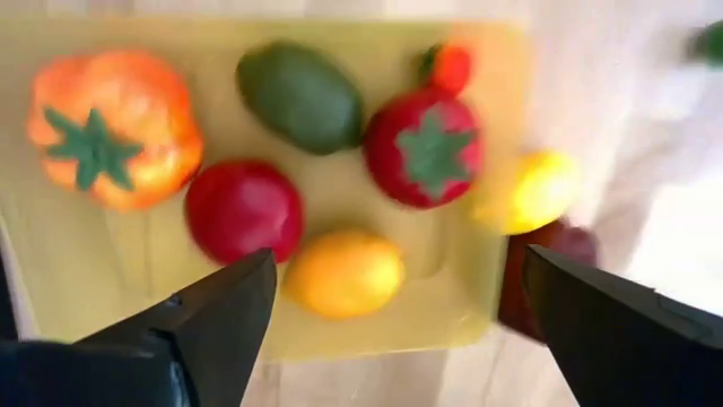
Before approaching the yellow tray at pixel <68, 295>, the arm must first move 188 mm left and 74 mm down.
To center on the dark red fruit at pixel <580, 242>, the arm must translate right.
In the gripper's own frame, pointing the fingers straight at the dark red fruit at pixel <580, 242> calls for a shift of 136 mm right and 54 mm down.
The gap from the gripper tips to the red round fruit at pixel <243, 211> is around 111 mm.
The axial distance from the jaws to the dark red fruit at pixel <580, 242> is 124 mm.
